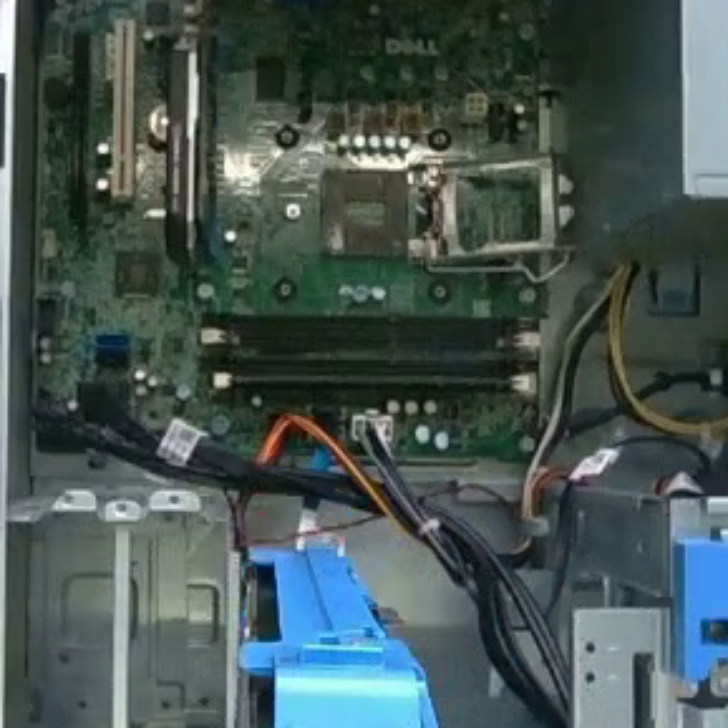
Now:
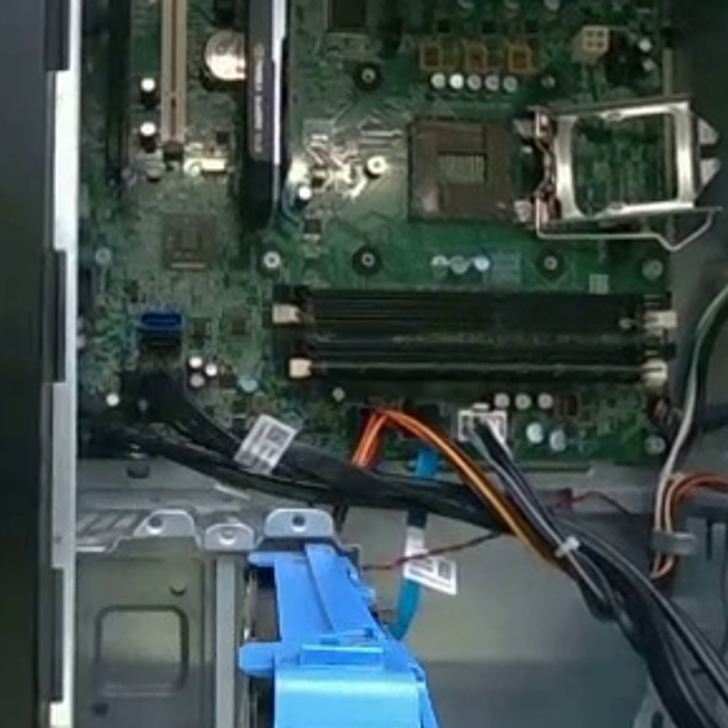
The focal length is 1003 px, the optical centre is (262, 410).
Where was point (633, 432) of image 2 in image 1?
[510, 433]
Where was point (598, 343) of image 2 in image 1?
[477, 359]
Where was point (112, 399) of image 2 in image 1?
[71, 404]
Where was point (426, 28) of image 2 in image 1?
[337, 96]
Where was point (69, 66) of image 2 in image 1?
[4, 165]
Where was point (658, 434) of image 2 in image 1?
[529, 435]
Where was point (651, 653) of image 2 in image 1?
[484, 612]
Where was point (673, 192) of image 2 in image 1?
[538, 233]
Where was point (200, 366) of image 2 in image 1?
[143, 378]
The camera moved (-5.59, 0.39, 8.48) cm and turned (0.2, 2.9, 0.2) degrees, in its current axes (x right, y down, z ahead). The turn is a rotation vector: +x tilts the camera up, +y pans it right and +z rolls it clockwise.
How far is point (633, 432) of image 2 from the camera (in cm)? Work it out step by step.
In image 1: (510, 433)
Lens distortion: small
Corrected for the turn = (510, 433) rotated by (-0.2, -2.9, -0.2) degrees = (457, 435)
Parallax in x = 457 - 633 = -176 px
Pixels from centre = 457 - 262 = 195 px
Depth = (focal length · move right - pixels from centre · move ahead) / parallax = (1003 · (-5.59) - 195 · 8.48) / (-176) = (-5606.77 - 1653.6) / (-176) = -7260.37 / (-176) = 41.3 cm
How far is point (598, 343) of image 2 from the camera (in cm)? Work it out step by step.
In image 1: (477, 359)
Lens distortion: small
Corrected for the turn = (477, 359) rotated by (-0.2, -2.9, -0.2) degrees = (424, 362)
Parallax in x = 424 - 598 = -174 px
Pixels from centre = 424 - 262 = 162 px
Depth = (focal length · move right - pixels from centre · move ahead) / parallax = (1003 · (-5.59) - 162 · 8.48) / (-174) = (-5606.77 - 1373.76) / (-174) = -6980.53 / (-174) = 40.1 cm
